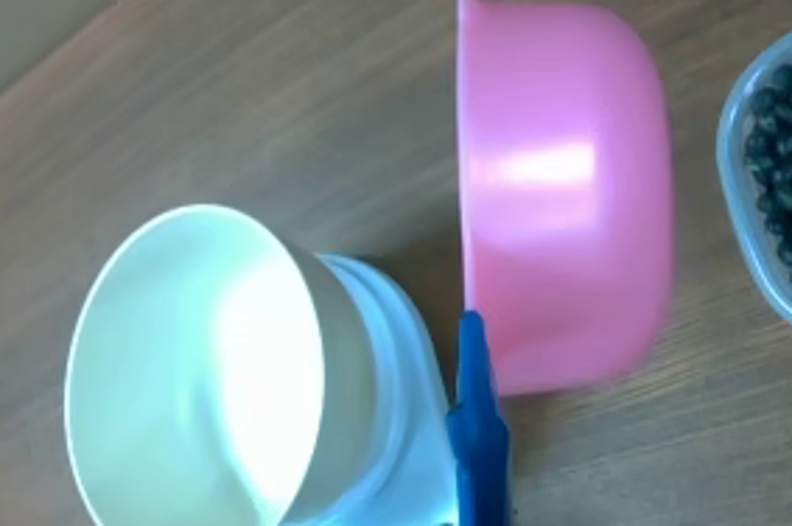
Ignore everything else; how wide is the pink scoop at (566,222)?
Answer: roughly 3.3 centimetres
